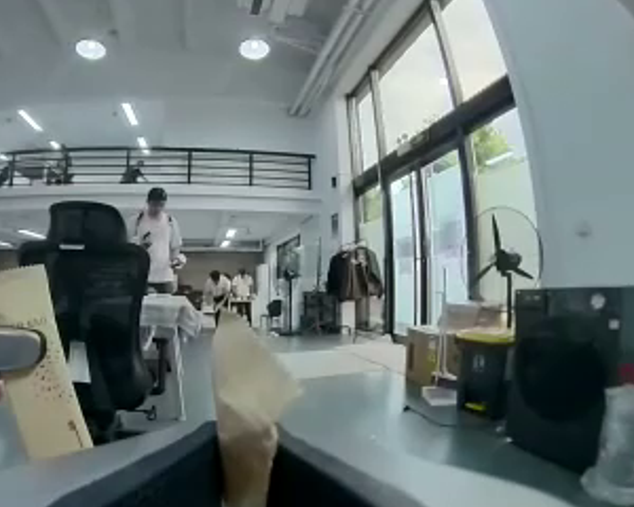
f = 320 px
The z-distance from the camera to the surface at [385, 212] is 4.6 m.
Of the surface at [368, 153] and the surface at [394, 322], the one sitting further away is the surface at [368, 153].
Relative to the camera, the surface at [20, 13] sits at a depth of 3.4 m.
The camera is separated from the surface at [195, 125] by 6.0 m.
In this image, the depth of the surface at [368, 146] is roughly 5.3 m.
